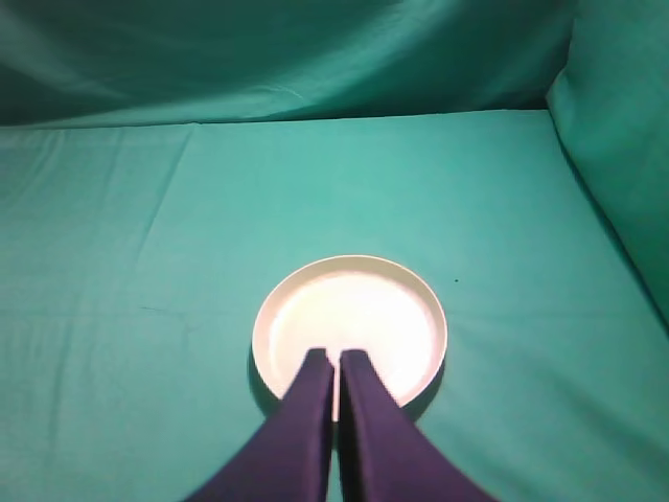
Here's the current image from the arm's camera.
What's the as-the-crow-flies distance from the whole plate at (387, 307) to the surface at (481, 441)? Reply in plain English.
From the whole plate at (387, 307) to the surface at (481, 441) it is 155mm.

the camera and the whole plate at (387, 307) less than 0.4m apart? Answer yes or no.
no

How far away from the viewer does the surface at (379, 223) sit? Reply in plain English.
The depth of the surface at (379, 223) is 620mm.

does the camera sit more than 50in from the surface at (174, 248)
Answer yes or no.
no

